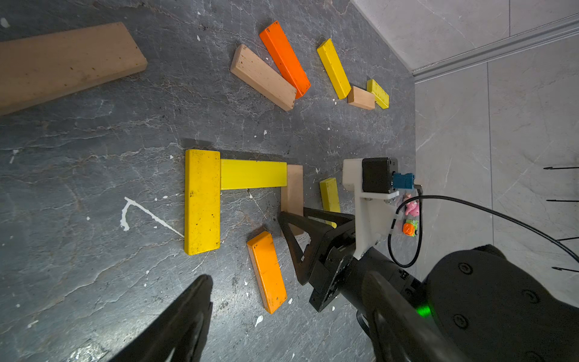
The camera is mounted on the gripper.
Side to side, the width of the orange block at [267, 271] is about 0.031 m.
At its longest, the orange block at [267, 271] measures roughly 0.090 m.
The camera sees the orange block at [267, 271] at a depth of 0.237 m.
